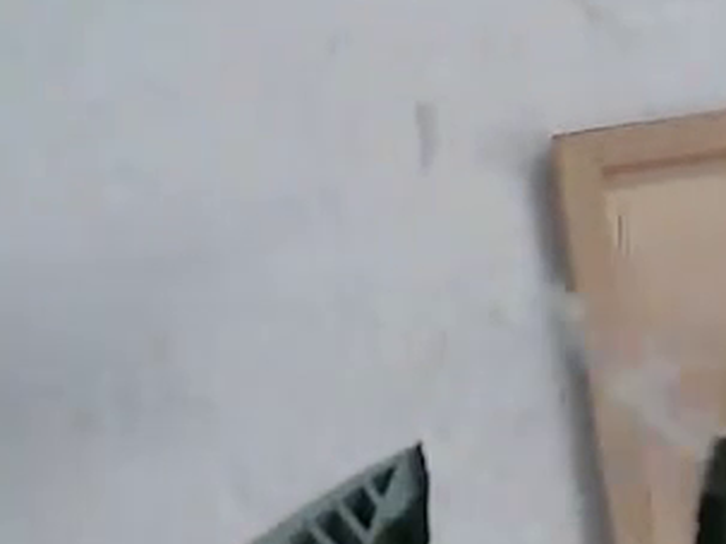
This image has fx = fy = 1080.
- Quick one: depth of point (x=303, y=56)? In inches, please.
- 9.9 in
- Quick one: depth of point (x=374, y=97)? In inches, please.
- 9.8 in
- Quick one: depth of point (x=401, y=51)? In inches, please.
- 9.9 in
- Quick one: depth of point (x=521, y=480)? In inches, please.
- 9.3 in
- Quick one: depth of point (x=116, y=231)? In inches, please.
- 9.8 in
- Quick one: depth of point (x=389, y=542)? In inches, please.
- 4.3 in
